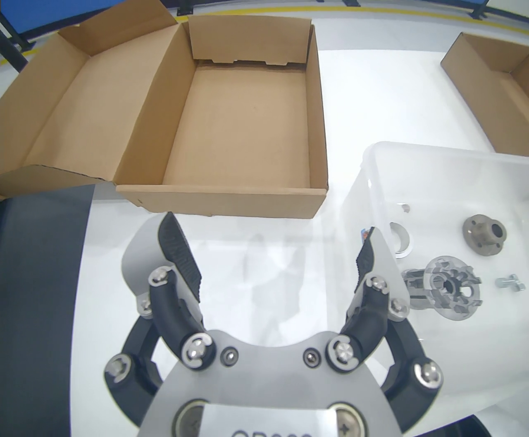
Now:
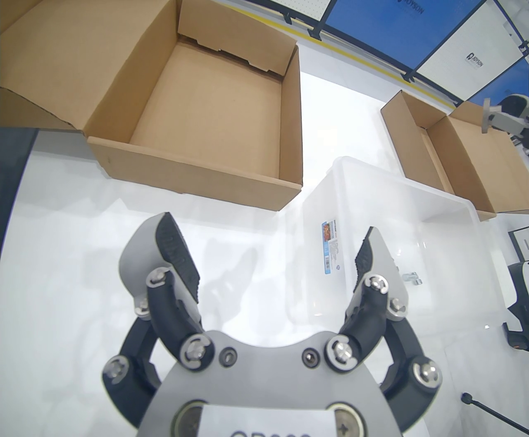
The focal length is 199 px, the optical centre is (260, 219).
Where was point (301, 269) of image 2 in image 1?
[347, 283]
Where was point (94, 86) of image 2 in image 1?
[122, 138]
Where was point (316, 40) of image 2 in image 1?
[354, 7]
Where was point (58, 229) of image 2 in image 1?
[117, 263]
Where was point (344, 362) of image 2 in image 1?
on the gripper
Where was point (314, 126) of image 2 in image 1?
[351, 107]
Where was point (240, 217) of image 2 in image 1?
[270, 230]
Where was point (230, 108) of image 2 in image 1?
[251, 117]
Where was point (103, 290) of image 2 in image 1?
hidden
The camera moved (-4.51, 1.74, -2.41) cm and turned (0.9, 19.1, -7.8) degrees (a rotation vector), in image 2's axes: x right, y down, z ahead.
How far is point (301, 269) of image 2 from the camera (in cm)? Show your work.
In image 1: (347, 283)
Lens distortion: small
With the camera's turn undone = (347, 283) rotated by (-0.9, -19.1, 7.8) degrees = (267, 288)
Disparity in x = 267 - 301 = -34 px
Pixels from centre = 267 - 260 = 7 px
Depth = (focal length × move right - pixels from centre × move ahead) / disparity = (199 × (-4.51) - 7 × (-2.41)) / (-34) = (-897.49 - (-16.87)) / (-34) = -880.62 / (-34) = 25.9 cm
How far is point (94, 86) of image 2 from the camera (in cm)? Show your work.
In image 1: (122, 138)
Lens distortion: too large to triangulate
Depth ≈ 19.1 cm
